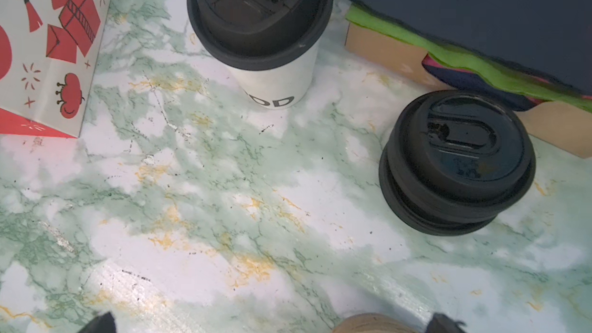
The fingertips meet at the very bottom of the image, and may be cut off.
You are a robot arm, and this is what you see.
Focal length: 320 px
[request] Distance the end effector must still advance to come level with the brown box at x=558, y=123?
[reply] Approximately 144 mm.
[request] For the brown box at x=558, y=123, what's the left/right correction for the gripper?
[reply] Right by 206 mm.
